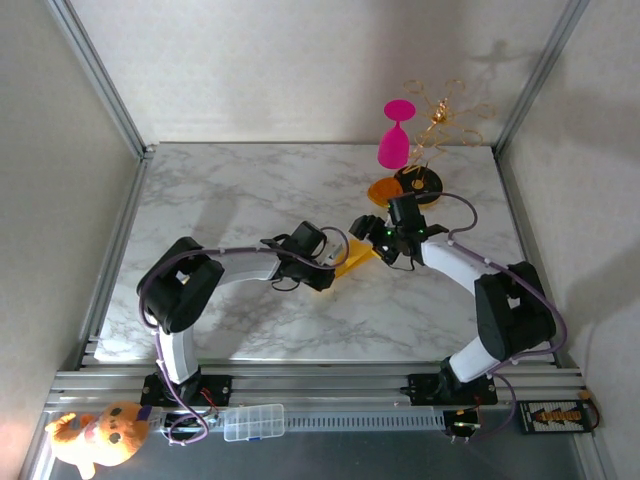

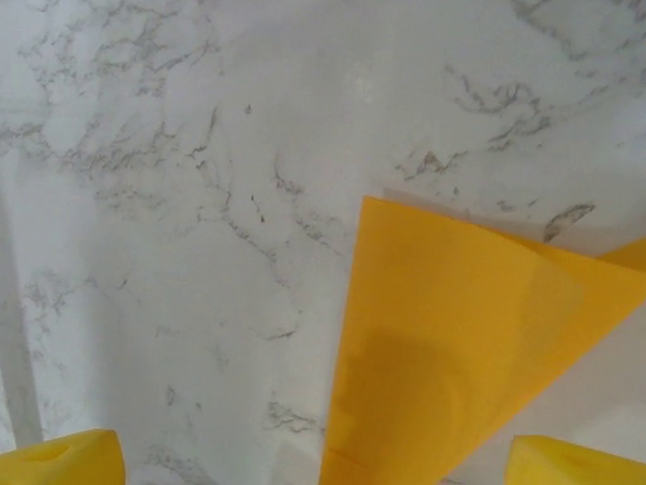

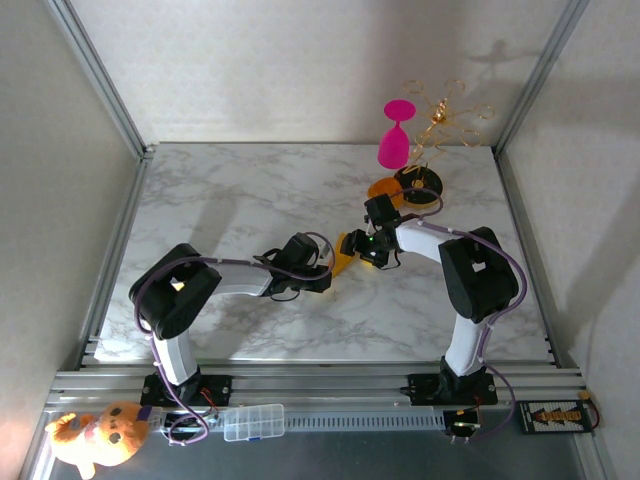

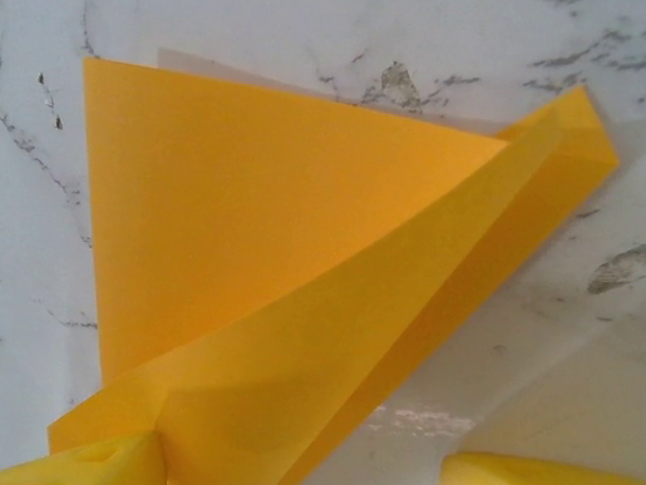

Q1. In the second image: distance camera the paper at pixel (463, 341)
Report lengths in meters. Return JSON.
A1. {"estimate_m": 0.16}

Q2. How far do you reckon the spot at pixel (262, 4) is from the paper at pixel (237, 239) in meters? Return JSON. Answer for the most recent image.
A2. {"estimate_m": 0.04}

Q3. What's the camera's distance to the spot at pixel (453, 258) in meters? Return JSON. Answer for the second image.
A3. {"estimate_m": 0.15}

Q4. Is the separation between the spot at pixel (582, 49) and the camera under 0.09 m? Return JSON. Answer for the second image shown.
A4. {"estimate": false}

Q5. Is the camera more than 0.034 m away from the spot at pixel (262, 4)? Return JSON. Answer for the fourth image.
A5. {"estimate": true}

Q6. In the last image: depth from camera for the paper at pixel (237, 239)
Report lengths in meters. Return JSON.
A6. {"estimate_m": 0.09}

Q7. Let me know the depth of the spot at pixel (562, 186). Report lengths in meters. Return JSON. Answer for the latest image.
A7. {"estimate_m": 0.07}

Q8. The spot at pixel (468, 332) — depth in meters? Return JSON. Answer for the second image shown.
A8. {"estimate_m": 0.15}

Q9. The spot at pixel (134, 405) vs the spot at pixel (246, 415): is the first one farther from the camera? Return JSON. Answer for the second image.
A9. {"estimate": true}

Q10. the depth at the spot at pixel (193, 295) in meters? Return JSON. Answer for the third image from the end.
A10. {"estimate_m": 0.24}

